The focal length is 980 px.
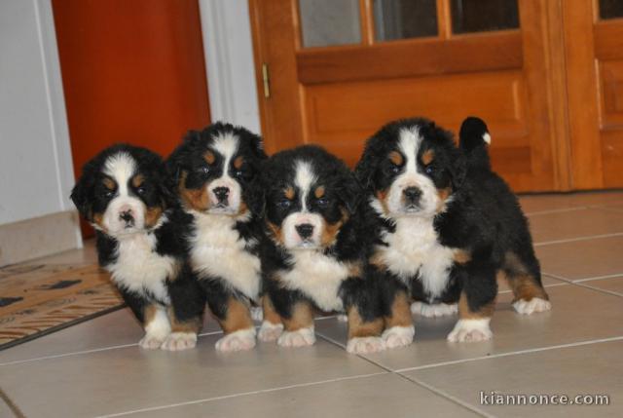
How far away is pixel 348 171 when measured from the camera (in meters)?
3.04

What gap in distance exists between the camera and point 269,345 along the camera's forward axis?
325 centimetres

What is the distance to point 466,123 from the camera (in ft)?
10.9

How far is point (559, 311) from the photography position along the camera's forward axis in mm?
3287

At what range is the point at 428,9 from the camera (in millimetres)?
5621

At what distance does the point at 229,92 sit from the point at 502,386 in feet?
13.0

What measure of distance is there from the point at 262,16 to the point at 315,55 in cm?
44

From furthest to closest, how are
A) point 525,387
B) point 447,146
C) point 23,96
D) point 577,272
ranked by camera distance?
point 23,96
point 577,272
point 447,146
point 525,387

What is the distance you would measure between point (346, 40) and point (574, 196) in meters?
1.63

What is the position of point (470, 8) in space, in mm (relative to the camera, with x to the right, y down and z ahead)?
(900, -1134, 5539)

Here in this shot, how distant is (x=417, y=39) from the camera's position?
224 inches

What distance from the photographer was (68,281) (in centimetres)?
464

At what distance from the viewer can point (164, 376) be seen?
2.98m

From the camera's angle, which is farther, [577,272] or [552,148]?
[552,148]

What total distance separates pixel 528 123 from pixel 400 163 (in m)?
2.78

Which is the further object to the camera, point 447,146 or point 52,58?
point 52,58

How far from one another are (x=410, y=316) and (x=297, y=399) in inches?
24.4

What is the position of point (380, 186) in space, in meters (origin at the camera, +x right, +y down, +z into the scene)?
(0.21, -0.07, 3.00)

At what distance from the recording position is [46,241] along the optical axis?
216 inches

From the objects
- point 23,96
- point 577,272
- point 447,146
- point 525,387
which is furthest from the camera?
point 23,96

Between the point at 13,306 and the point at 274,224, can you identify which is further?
the point at 13,306

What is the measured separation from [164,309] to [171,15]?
10.5ft

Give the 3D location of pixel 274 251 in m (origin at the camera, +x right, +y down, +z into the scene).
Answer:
(-0.12, 0.14, 3.09)
